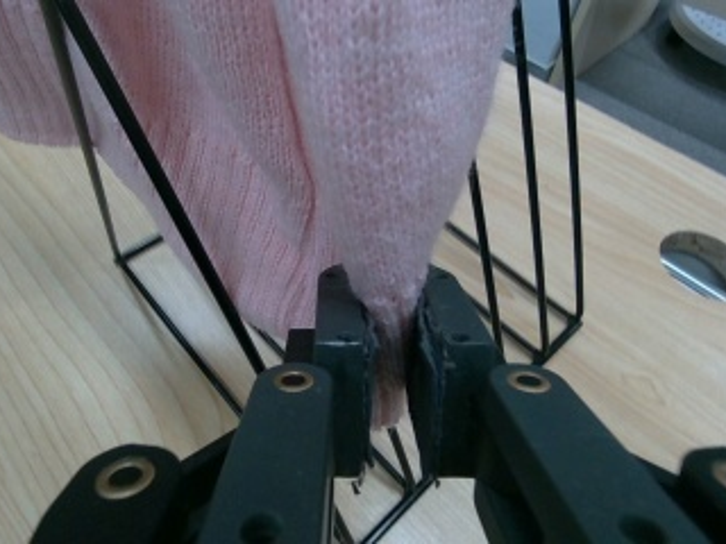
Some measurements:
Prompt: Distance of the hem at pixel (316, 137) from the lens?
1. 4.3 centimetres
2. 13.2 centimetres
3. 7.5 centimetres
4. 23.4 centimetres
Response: 3.

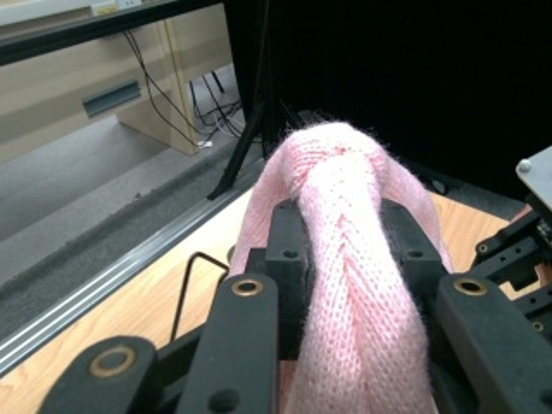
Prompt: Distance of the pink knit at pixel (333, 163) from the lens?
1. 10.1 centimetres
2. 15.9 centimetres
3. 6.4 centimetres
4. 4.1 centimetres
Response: 1.

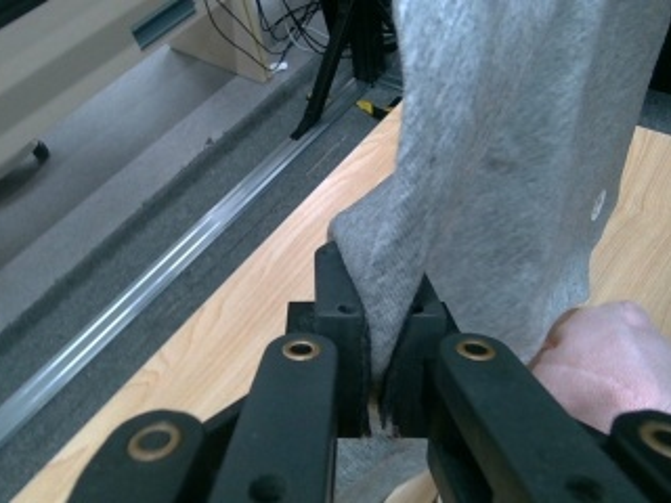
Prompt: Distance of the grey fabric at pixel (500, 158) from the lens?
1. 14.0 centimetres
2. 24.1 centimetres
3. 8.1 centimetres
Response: 1.

